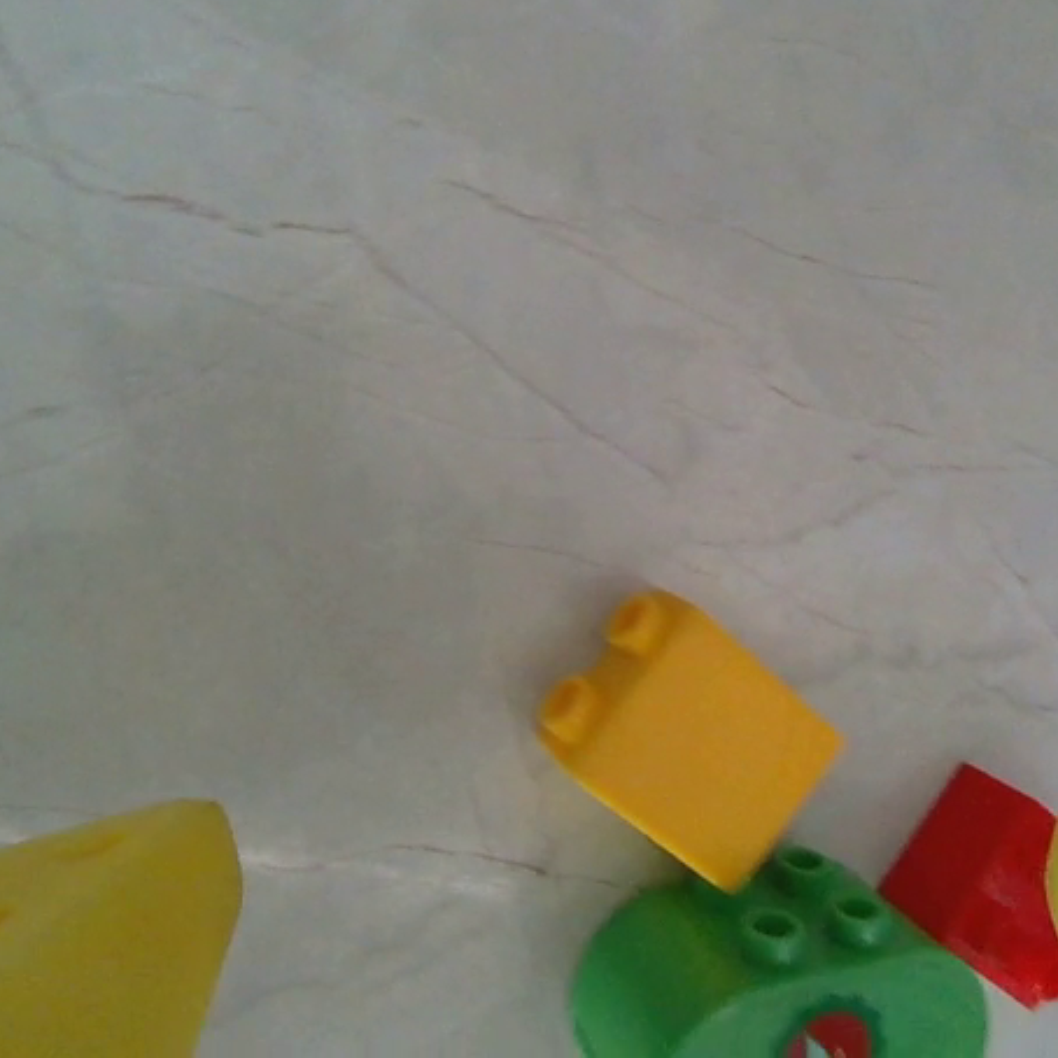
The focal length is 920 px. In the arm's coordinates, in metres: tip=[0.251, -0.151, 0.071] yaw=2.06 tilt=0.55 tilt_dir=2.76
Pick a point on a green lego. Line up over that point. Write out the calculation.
Green lego: at (795, 965)
Where the gripper would land: (488, 695)
Error right in the picture ≈ 0.038 m
Error up in the picture ≈ -0.039 m
Picture right, in the arm's axes = (cos(yaw), sin(yaw)) = (cos(2.06), sin(2.06)) = (-0.470, 0.883)
Picture up, in the arm's axes = (-sin(yaw), cos(yaw)) = (-0.883, -0.470)
Move = error right × picture right + error up × picture up = 0.038 × (-0.470, 0.883) + (-0.039) × (-0.883, -0.470) = (0.017, 0.052) m
New position = tip + move = (0.251, -0.151) + (0.017, 0.052) = (0.268, -0.099) m
Distance to move = √(0.017² + 0.052²) = 0.055 m
Lined up already (within 0.02 m)? 0.055 ≥ 0.02, so no
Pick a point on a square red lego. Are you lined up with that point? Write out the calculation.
Square red lego: at (965, 877)
Where the gripper would land: (488, 695)
Error right in the picture ≈ 0.083 m
Error up in the picture ≈ -0.042 m
Picture right, in the arm's axes = (cos(yaw), sin(yaw)) = (cos(2.06), sin(2.06)) = (-0.470, 0.883)
Picture up, in the arm's axes = (-sin(yaw), cos(yaw)) = (-0.883, -0.470)
Move = error right × picture right + error up × picture up = 0.083 × (-0.470, 0.883) + (-0.042) × (-0.883, -0.470) = (-0.002, 0.093) m
New position = tip + move = (0.251, -0.151) + (-0.002, 0.093) = (0.249, -0.058) m
Distance to move = √((-0.002)² + 0.093²) = 0.093 m
Lined up (within 0.02 m)? 0.093 ≥ 0.02, so no
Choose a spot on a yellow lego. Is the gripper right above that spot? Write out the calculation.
Yellow lego: at (681, 732)
Where the gripper would land: (488, 695)
Error right in the picture ≈ 0.024 m
Error up in the picture ≈ -0.005 m
Picture right, in the arm's axes = (cos(yaw), sin(yaw)) = (cos(2.06), sin(2.06)) = (-0.470, 0.883)
Picture up, in the arm's axes = (-sin(yaw), cos(yaw)) = (-0.883, -0.470)
Move = error right × picture right + error up × picture up = 0.024 × (-0.470, 0.883) + (-0.005) × (-0.883, -0.470) = (-0.007, 0.024) m
New position = tip + move = (0.251, -0.151) + (-0.007, 0.024) = (0.244, -0.127) m
Distance to move = √((-0.007)² + 0.024²) = 0.025 m
Lined up (within 0.02 m)? 0.025 ≥ 0.02, so no
